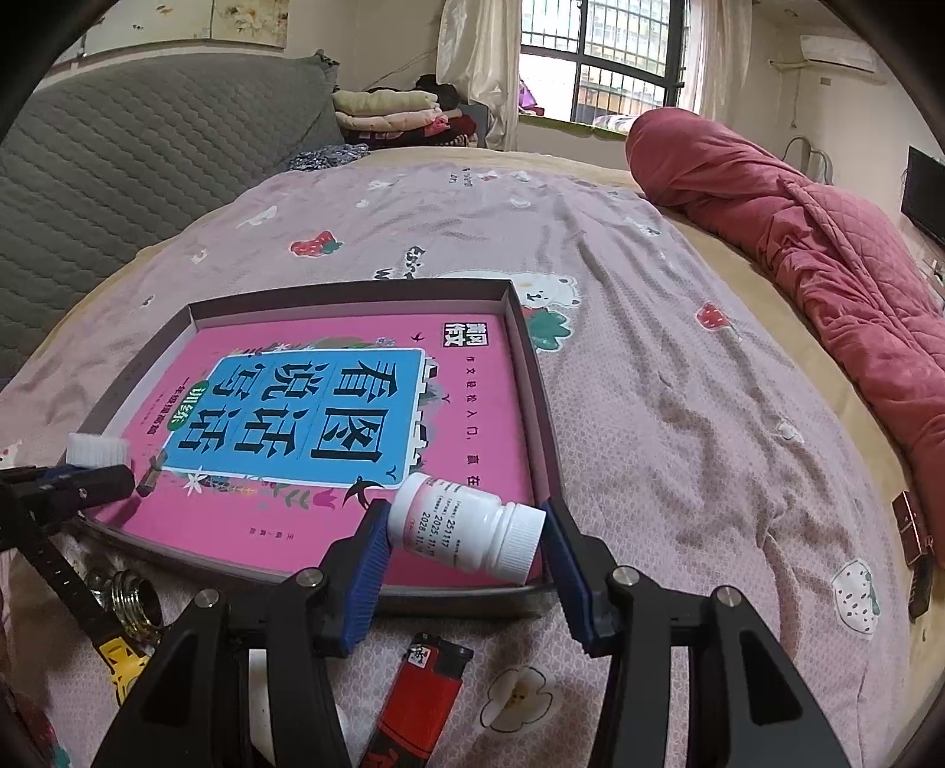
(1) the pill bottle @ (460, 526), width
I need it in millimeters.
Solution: Around 25 millimeters
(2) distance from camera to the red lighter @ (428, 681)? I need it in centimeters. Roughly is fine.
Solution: Around 10 centimeters
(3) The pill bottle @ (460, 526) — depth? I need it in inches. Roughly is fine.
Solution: Around 4 inches
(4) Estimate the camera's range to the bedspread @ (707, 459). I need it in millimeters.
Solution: Around 187 millimeters
